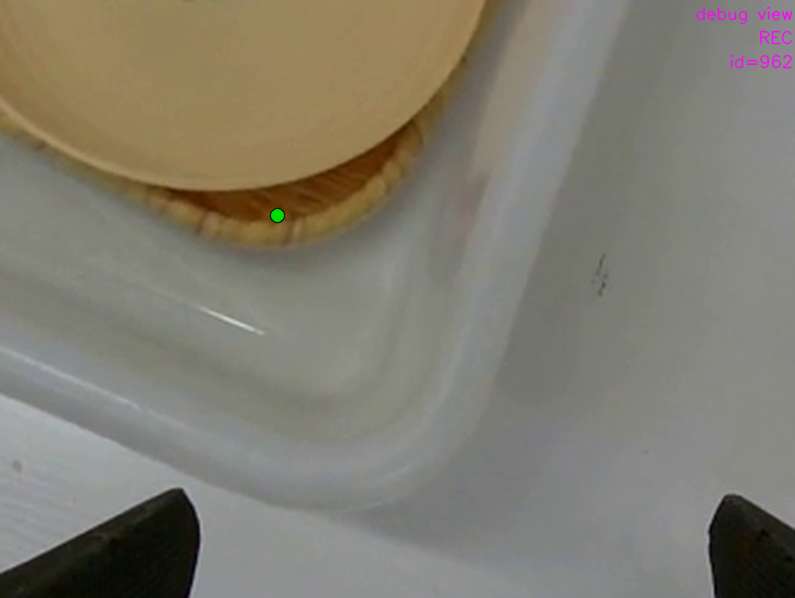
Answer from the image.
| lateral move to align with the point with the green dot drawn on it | 7.0 cm to the left |
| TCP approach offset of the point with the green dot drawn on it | 18.1 cm |
